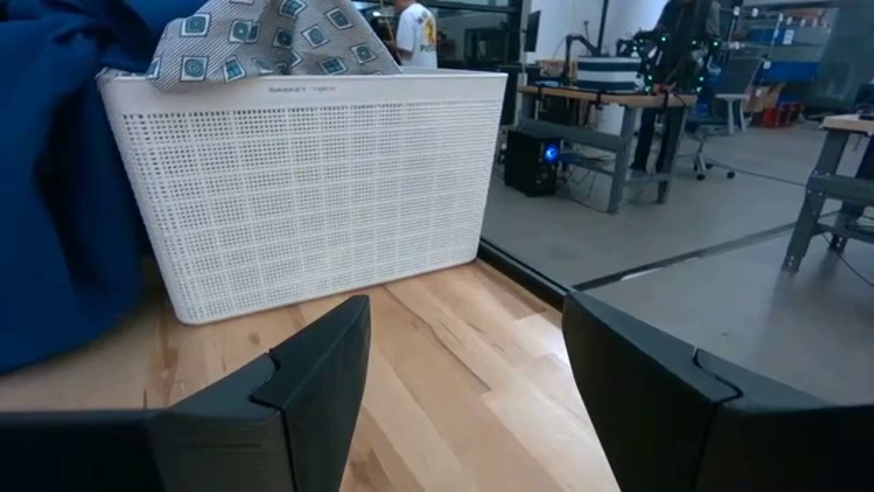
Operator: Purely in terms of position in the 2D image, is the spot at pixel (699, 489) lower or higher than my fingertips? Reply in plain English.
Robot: The spot at pixel (699, 489) is lower in the 2D image.
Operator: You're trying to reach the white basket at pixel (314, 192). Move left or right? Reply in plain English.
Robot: Pretty sure it's left.
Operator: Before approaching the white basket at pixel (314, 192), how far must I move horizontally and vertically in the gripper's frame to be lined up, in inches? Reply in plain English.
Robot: It's 4.7 inches to the left and 1.6 inches down in the gripper's frame.
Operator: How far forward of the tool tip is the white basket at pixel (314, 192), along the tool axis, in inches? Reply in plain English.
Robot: Estimated 11.7 inches.
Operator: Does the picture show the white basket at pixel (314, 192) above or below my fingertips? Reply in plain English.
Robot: In the picture, the white basket at pixel (314, 192) is above the fingertips.
